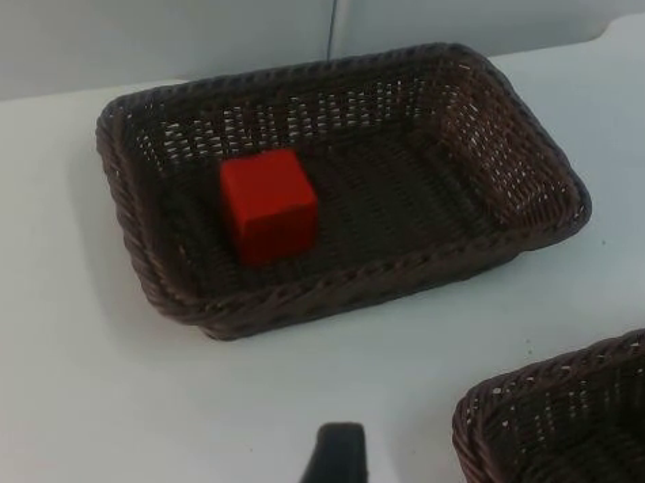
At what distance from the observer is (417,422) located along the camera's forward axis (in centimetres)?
50.3

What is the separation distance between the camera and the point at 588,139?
0.684m

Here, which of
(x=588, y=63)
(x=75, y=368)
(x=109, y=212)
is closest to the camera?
(x=75, y=368)

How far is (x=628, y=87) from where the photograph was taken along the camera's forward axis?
733mm

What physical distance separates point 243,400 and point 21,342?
0.142 metres

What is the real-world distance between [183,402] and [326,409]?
0.086m

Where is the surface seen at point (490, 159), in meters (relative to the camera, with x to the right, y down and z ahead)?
(0.123, -0.060, 0.608)

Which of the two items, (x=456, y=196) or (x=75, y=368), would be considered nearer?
(x=75, y=368)

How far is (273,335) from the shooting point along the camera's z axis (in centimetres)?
53.3

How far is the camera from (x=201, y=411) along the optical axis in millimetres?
494

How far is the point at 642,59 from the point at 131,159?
0.484 metres

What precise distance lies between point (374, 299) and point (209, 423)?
130 millimetres

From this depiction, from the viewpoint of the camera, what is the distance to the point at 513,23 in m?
0.763

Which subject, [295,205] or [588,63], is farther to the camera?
[588,63]

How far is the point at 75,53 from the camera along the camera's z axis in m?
0.634

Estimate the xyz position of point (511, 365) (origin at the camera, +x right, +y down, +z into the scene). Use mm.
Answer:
(121, 80, 535)

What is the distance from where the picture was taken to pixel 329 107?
0.609m

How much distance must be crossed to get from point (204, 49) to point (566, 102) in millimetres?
307

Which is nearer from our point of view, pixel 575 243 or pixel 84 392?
pixel 84 392

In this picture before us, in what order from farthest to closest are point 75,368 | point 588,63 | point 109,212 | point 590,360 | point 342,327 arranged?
1. point 588,63
2. point 109,212
3. point 342,327
4. point 75,368
5. point 590,360

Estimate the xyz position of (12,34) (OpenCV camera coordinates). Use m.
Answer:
(-0.222, -0.149, 0.604)

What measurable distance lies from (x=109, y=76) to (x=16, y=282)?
19.9cm

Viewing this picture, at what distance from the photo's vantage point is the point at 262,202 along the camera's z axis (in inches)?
20.15
